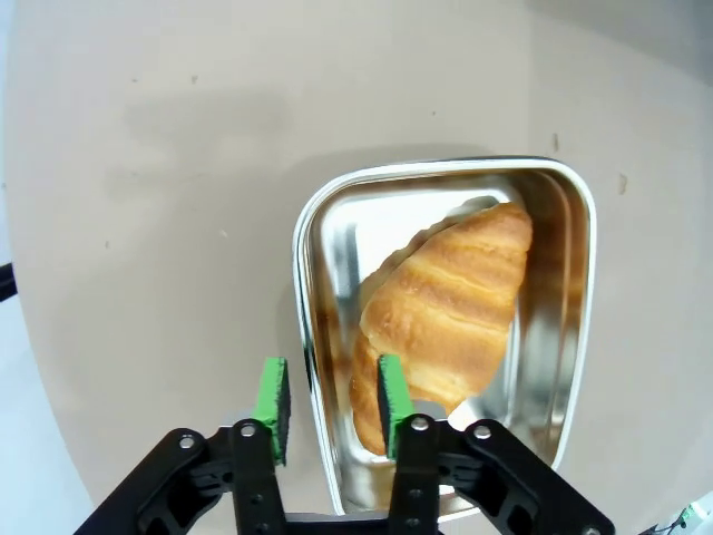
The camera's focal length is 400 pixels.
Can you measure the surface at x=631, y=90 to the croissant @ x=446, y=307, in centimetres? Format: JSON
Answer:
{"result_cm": 18.7}
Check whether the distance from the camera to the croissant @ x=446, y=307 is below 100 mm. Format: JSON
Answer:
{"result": false}
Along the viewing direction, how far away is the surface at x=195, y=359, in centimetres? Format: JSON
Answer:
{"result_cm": 21.6}
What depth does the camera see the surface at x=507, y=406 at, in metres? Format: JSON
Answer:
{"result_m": 0.239}
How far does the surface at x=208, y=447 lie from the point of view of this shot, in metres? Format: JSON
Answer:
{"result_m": 0.101}
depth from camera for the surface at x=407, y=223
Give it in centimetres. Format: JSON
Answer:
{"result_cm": 19.8}
